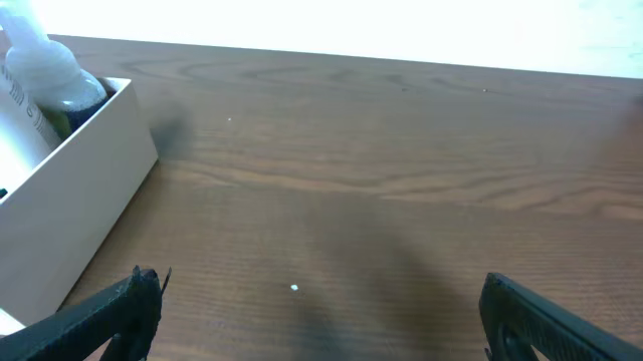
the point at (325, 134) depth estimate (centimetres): 40
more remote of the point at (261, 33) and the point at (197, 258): point at (261, 33)
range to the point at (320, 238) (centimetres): 29
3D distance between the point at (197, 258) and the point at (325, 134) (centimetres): 21
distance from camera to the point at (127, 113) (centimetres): 29
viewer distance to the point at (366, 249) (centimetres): 28
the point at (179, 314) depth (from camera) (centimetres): 23
